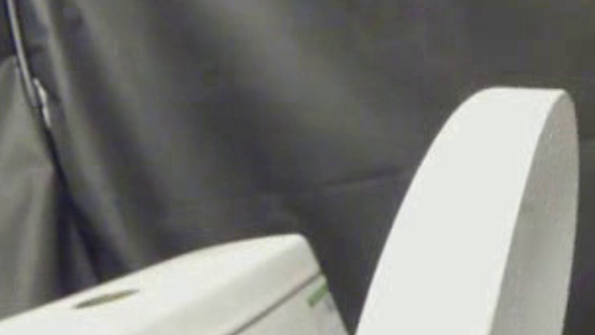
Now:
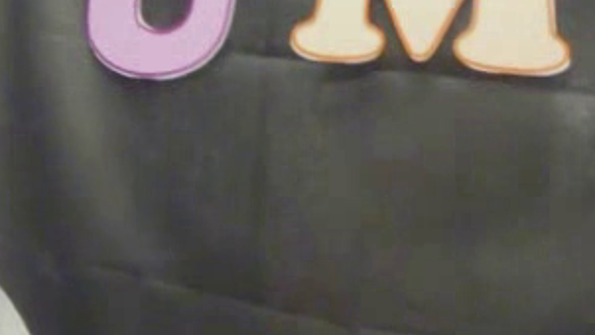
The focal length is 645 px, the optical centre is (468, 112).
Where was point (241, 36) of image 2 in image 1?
out of view
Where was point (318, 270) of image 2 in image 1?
out of view
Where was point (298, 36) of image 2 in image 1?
out of view
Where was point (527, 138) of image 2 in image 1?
out of view
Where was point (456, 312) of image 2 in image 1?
out of view
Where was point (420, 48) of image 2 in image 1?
out of view
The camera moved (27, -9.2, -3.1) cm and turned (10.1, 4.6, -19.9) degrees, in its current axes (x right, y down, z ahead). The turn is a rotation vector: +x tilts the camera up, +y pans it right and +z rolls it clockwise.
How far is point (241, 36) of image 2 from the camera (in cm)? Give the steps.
Same point in image 1: out of view, so can't triangulate
Depth by eye ≈ 77.2 cm
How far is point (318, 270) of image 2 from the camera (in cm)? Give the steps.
Same point in image 1: out of view, so can't triangulate
Depth by eye ≈ 73.0 cm
